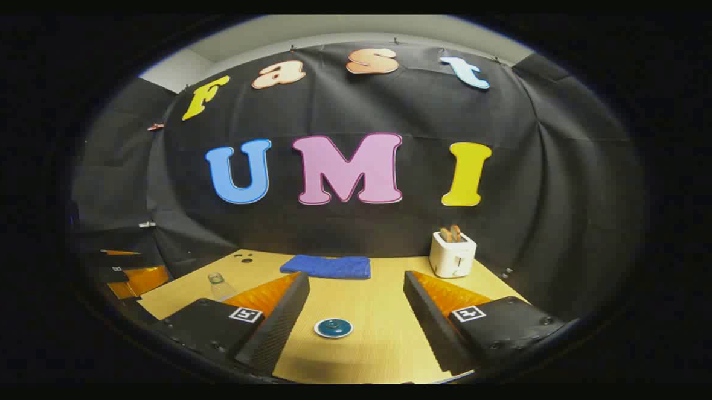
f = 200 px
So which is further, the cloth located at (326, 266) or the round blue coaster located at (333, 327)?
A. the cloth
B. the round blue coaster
A
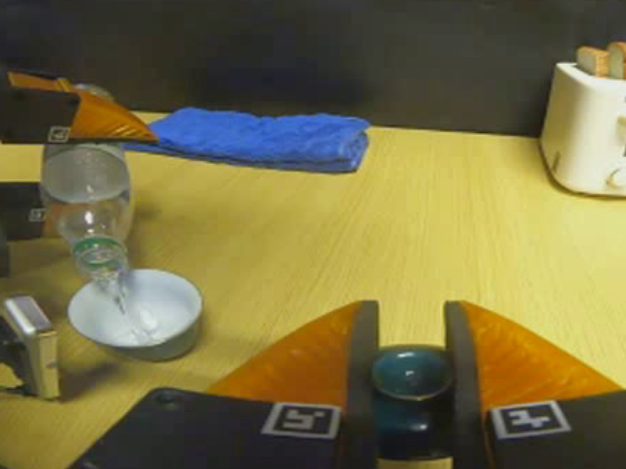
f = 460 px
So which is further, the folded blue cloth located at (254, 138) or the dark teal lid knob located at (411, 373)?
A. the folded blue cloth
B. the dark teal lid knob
A
